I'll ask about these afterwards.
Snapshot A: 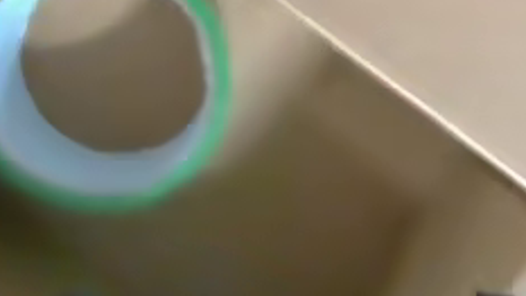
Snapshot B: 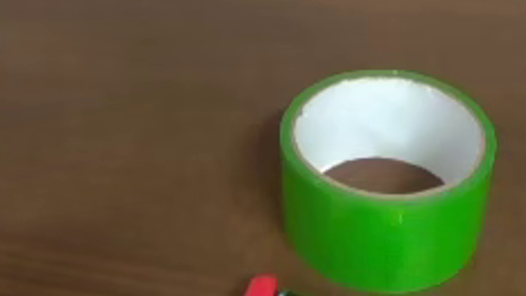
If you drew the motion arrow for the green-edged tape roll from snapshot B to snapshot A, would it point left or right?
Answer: Left
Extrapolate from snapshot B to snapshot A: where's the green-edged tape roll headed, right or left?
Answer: Left
